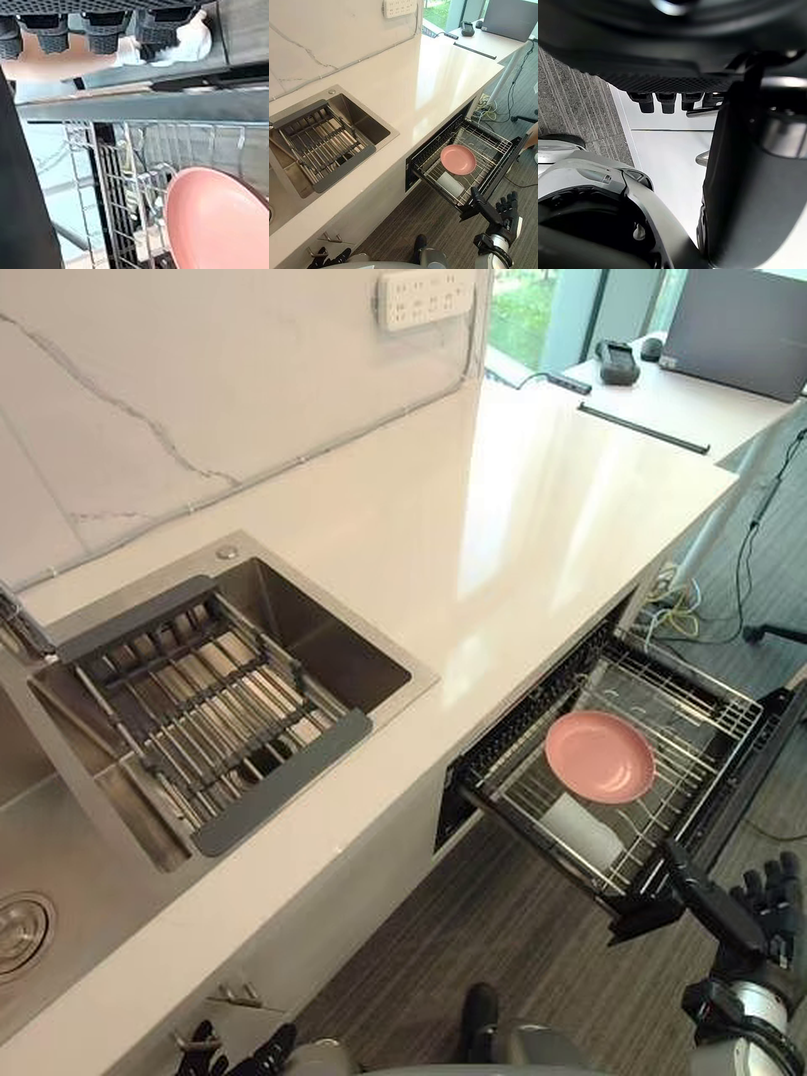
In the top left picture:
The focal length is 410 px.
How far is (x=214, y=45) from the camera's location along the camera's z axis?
1.092 m

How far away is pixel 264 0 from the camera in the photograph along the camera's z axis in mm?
922

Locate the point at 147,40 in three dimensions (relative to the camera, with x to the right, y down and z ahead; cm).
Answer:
(0.4, -3.2, 13.8)

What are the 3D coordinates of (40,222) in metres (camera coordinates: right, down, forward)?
(-0.016, 0.015, 0.067)

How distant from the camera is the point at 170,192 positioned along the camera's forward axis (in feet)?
1.627

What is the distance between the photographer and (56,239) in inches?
3.05

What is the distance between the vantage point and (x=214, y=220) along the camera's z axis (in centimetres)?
48.7

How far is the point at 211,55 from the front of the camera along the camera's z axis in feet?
3.648

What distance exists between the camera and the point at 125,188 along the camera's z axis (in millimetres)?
689

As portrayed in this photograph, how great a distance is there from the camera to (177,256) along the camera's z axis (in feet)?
1.709

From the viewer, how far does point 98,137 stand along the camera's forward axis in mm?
670

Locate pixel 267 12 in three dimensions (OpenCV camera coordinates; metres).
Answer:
(0.281, -0.264, 0.923)
